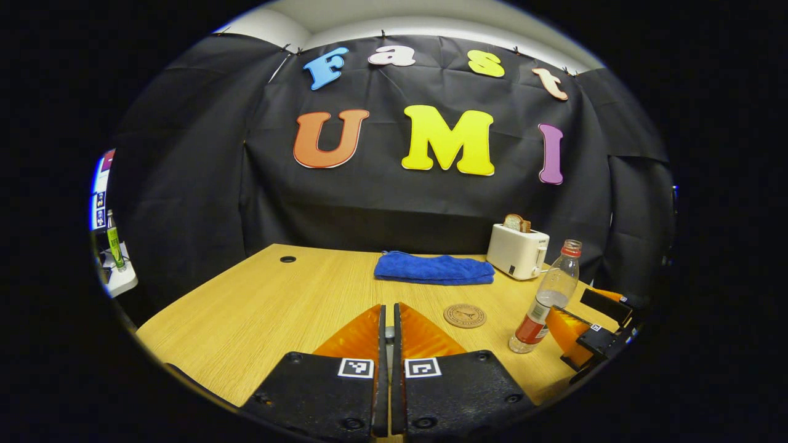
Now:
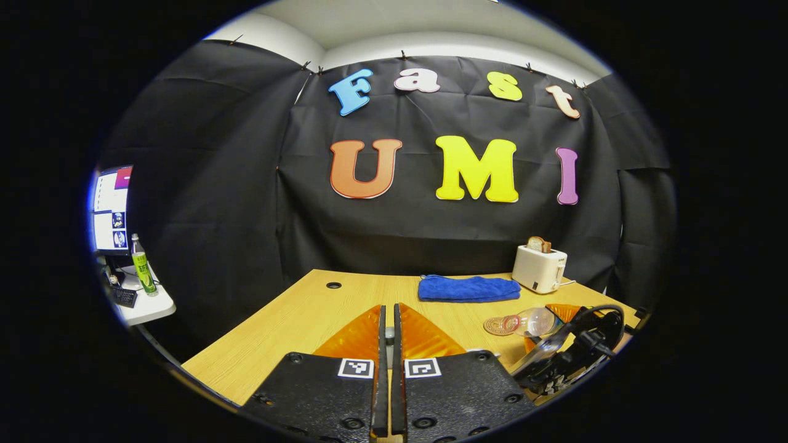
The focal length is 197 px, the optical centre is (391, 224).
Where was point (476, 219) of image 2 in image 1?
[446, 191]
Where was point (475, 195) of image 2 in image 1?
[445, 166]
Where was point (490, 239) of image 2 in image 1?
[462, 214]
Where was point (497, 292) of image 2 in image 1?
[465, 274]
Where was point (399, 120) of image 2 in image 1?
[369, 92]
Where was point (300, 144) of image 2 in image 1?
[269, 118]
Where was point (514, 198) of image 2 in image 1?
[490, 171]
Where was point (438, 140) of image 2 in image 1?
[407, 109]
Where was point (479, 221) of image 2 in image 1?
[449, 194]
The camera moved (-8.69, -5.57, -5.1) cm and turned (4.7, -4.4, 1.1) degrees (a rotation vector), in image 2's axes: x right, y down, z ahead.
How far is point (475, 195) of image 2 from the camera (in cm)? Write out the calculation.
In image 1: (445, 166)
Lens distortion: too large to triangulate
Depth by eye ≈ 69.5 cm
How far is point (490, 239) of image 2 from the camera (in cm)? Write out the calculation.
In image 1: (462, 214)
Lens distortion: too large to triangulate
Depth by eye ≈ 68.4 cm
